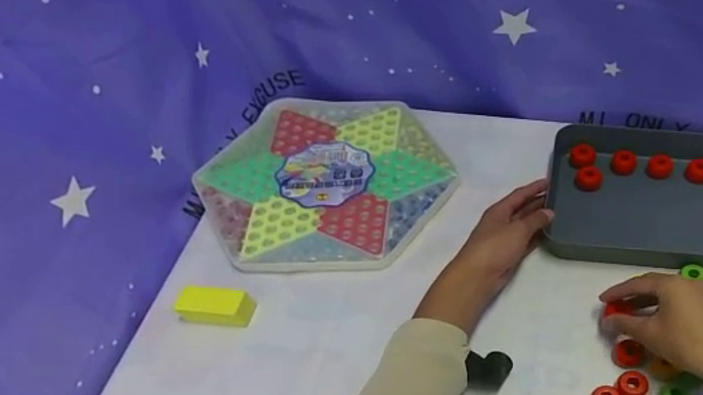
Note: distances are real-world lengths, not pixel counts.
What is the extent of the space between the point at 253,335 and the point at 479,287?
228 millimetres

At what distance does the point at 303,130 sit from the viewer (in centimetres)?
79.3

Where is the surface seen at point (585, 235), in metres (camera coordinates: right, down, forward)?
(0.235, 0.038, 0.605)

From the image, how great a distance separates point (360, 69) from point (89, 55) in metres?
0.304

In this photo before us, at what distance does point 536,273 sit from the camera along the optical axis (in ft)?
1.952

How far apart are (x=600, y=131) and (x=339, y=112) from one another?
32.1cm

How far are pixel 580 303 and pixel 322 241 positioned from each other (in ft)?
0.907

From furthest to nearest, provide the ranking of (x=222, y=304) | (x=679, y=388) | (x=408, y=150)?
(x=408, y=150)
(x=222, y=304)
(x=679, y=388)

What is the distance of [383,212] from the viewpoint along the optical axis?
68.7cm

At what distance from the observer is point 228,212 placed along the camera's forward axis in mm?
731

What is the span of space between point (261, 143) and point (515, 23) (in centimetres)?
32.9

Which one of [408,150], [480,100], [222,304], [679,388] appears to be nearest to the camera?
[679,388]

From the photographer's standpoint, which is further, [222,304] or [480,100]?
[480,100]

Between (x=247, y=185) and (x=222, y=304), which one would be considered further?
(x=247, y=185)

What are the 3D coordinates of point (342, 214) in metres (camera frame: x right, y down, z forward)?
(-0.009, 0.021, 0.692)

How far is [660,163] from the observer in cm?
63.2

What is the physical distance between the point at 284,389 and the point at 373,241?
0.609ft

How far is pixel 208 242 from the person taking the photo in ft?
2.339

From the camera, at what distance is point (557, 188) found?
67.0cm

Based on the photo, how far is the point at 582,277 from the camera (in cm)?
57.8

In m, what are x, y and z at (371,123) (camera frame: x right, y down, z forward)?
(0.026, -0.096, 0.776)

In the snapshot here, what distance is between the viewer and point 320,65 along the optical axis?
842 millimetres
